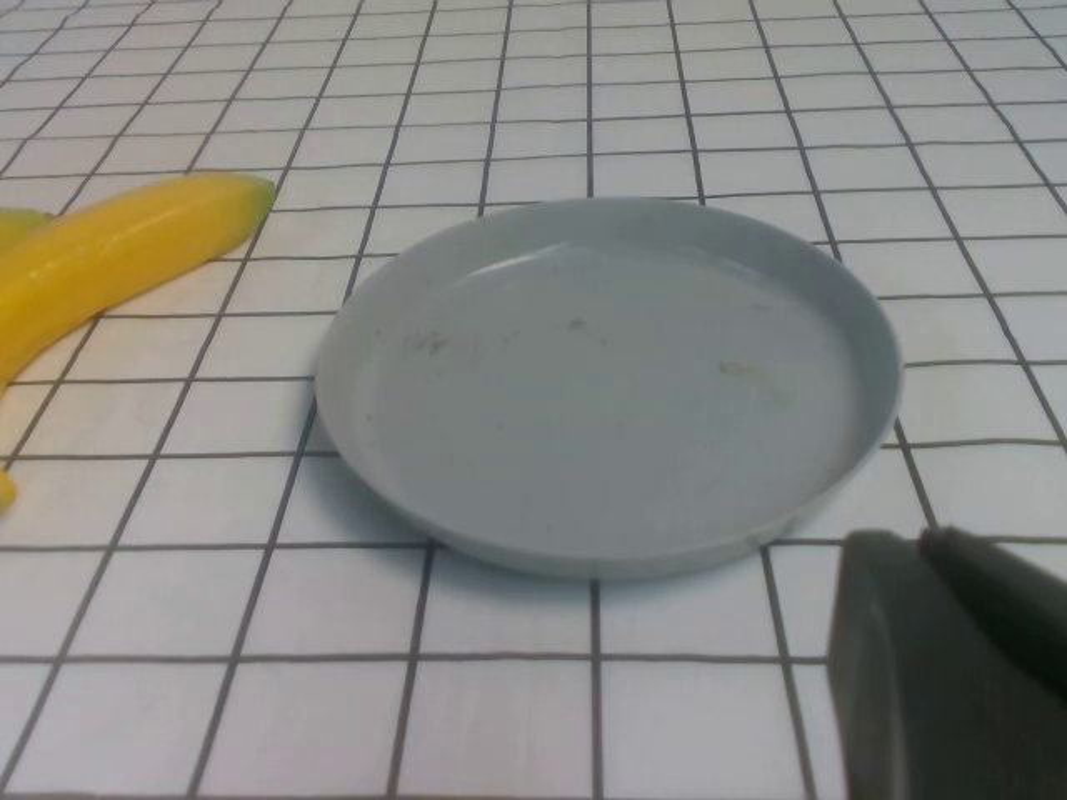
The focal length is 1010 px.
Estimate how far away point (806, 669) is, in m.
0.258
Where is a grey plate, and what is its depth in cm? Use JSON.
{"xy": [587, 387], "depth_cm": 34.4}
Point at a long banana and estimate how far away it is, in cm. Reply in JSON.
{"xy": [105, 254], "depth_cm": 38.1}
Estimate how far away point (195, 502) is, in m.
0.317
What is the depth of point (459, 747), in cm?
24.8
